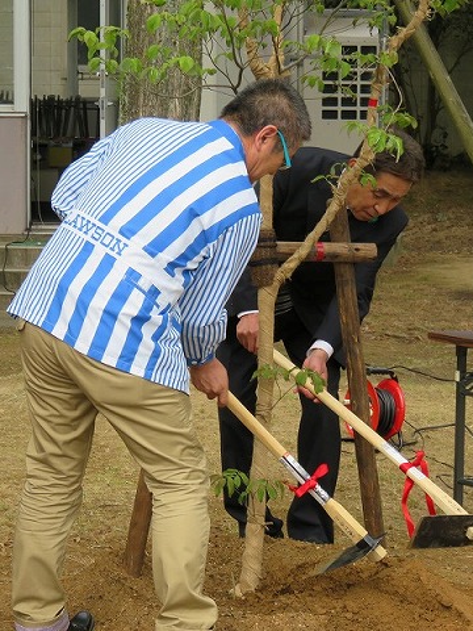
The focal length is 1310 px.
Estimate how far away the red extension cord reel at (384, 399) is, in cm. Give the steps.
Endpoints: (383, 368), (389, 439)
Actual size ≈ 29.2 cm
Apparent size = sqrt((389 - 383)^2 + (439 - 368)^2) = 71 px
Distance = focal length * actual size / apparent size = 1310 * 29.2 / 71 = 538.8 cm
